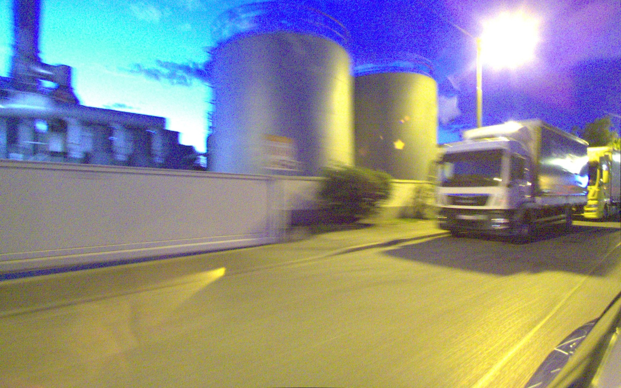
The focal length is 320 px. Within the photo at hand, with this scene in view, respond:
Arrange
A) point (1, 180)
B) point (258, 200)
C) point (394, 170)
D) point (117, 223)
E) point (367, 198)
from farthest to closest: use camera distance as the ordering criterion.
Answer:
point (394, 170) > point (367, 198) > point (258, 200) > point (117, 223) > point (1, 180)

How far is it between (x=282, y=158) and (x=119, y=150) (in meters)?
15.7

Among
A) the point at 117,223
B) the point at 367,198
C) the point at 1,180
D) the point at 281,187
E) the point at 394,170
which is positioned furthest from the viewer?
the point at 394,170

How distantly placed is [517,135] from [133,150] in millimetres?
22679

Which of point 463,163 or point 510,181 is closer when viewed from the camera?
point 510,181

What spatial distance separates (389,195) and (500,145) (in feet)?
14.4

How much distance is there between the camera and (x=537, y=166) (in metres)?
10.5

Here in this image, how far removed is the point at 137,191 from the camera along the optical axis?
7.02 meters

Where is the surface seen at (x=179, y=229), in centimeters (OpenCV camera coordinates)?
(-301, 89, 763)

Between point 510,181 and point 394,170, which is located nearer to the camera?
point 510,181

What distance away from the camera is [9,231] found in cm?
568

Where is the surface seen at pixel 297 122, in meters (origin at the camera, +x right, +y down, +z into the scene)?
(-0.35, -2.66, 13.02)

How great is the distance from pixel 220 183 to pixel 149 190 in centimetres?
171

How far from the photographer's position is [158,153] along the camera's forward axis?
22845mm

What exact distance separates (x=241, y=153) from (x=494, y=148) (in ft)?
29.7

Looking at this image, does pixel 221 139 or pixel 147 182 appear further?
pixel 221 139

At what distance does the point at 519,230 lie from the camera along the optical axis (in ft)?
30.9

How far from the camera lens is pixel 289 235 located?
9718 mm

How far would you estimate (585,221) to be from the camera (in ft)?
53.3

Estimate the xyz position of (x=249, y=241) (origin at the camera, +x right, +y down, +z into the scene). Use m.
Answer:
(-1.56, 1.36, 8.82)

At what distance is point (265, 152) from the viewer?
10491 millimetres

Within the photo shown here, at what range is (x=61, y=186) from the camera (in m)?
6.14

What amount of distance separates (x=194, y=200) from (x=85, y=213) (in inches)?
87.7
